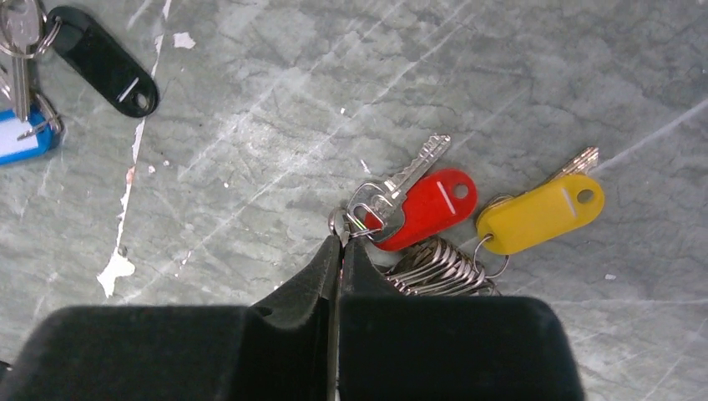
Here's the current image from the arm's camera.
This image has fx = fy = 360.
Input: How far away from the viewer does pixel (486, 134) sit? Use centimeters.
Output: Approximately 13.8 cm.
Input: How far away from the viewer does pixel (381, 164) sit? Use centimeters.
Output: Approximately 14.9 cm.
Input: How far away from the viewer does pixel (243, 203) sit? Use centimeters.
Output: Approximately 16.5 cm.
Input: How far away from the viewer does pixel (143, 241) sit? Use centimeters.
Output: Approximately 18.3 cm.
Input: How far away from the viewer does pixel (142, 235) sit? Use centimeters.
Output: Approximately 18.1 cm.
